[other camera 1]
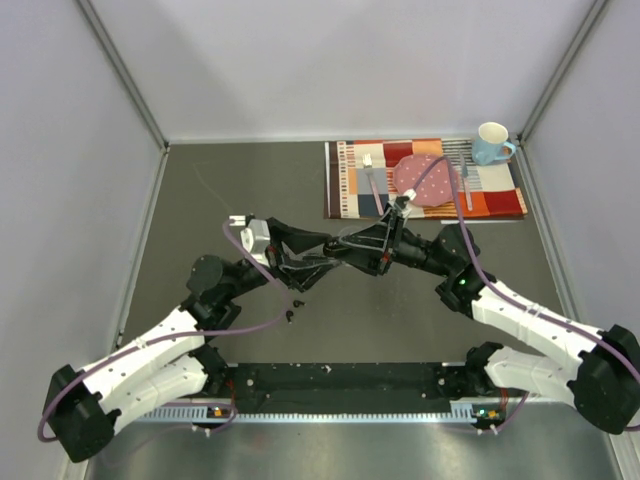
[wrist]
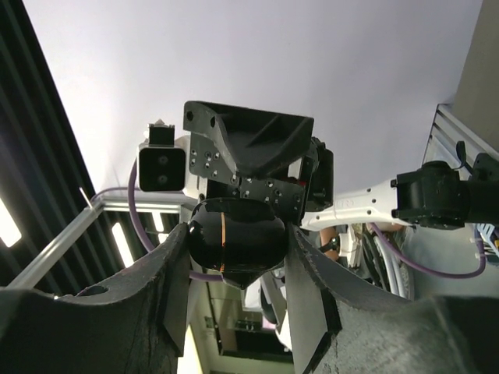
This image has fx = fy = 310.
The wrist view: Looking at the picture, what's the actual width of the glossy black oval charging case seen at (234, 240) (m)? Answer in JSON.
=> {"estimate_m": 0.045}
